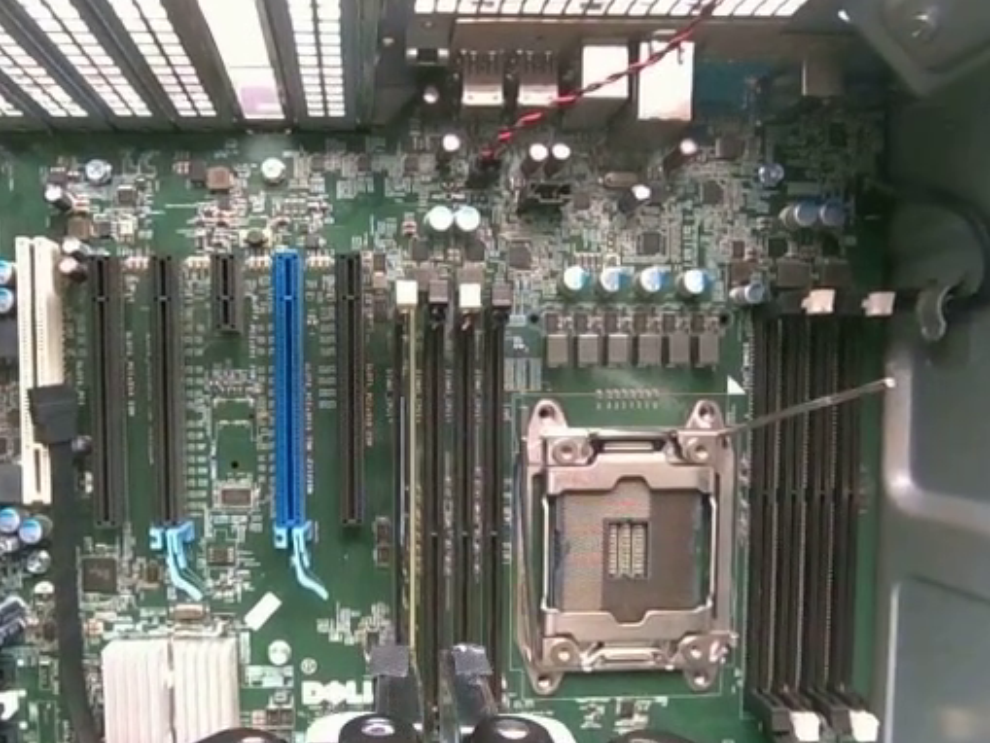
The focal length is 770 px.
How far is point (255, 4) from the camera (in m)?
0.18
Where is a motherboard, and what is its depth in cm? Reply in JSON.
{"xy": [456, 446], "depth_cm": 26.3}
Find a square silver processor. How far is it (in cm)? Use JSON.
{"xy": [625, 588], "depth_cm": 26.7}
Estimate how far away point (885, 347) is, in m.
0.27
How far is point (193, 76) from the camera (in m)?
0.21
